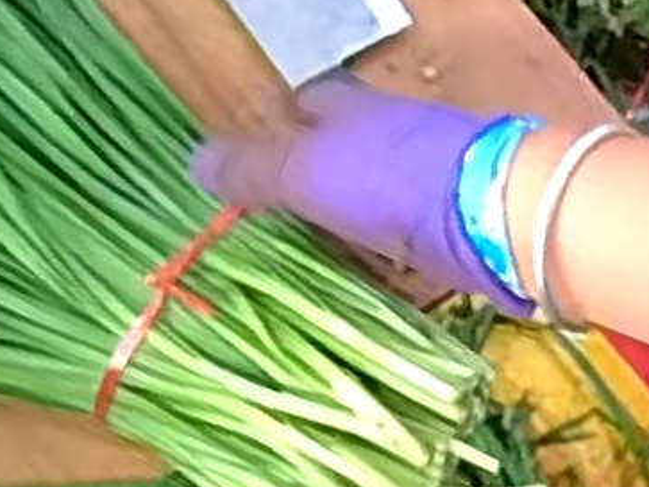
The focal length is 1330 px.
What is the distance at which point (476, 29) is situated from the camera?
62.5 centimetres

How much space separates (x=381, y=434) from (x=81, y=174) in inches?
6.10

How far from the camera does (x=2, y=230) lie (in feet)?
1.65

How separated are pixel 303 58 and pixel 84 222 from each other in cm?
14.9

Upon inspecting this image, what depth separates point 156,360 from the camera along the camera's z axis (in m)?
0.49

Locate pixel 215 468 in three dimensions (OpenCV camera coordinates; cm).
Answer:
(-4.0, 8.3, 50.0)

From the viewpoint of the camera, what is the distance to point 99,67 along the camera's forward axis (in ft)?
1.80

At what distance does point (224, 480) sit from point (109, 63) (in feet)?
0.58

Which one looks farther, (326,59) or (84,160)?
(326,59)

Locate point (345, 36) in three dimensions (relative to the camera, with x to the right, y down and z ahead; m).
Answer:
(0.010, -0.096, 0.612)

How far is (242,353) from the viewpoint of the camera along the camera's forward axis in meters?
0.49

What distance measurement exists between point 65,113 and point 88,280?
0.08 metres

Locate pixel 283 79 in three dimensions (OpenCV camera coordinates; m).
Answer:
(-0.019, -0.075, 0.606)

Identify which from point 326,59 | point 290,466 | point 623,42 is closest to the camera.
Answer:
point 290,466

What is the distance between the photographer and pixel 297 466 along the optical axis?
0.49m

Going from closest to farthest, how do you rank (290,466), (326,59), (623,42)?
(290,466) → (326,59) → (623,42)

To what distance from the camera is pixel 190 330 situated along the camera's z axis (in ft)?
1.60

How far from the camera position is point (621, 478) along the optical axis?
81.0 centimetres

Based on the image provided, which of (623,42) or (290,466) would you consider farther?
(623,42)

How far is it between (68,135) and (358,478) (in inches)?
7.00

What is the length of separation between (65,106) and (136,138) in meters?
0.03

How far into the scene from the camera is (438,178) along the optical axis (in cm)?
41.9

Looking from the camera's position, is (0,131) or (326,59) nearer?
(0,131)
